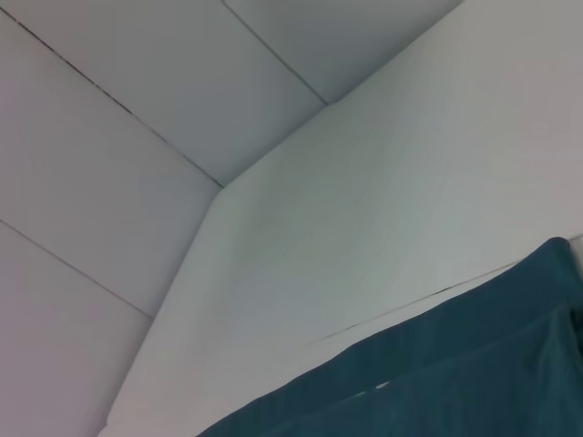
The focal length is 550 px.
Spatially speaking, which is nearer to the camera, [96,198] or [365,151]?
[365,151]

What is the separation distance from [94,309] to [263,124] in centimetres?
49.1

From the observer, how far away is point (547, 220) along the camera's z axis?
434 mm

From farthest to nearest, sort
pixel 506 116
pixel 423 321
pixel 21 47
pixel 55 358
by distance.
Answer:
1. pixel 21 47
2. pixel 55 358
3. pixel 506 116
4. pixel 423 321

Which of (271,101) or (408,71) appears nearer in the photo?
(408,71)

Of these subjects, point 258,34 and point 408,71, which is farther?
point 258,34

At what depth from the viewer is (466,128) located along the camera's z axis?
0.616 meters

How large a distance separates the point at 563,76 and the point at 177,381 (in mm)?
629

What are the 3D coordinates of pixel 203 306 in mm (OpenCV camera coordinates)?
(-154, 142, 916)

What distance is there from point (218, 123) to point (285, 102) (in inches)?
6.58

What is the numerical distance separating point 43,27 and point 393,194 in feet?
2.710

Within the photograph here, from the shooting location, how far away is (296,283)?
70.4 centimetres

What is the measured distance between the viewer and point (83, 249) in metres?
1.049

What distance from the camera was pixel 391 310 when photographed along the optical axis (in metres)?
0.515

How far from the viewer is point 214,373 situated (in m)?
0.724

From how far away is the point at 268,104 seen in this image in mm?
1105

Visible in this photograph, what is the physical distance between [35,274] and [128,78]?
0.434 meters

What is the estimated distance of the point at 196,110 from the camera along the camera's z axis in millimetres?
1161

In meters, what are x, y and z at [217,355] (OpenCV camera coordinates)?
(-0.108, 0.184, 0.754)

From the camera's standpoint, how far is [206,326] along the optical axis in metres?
0.850

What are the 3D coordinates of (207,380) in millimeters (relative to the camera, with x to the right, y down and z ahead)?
(-118, 210, 730)

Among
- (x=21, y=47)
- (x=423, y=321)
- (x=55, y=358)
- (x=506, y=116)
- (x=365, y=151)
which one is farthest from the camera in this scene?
(x=21, y=47)

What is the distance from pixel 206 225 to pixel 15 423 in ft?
1.695
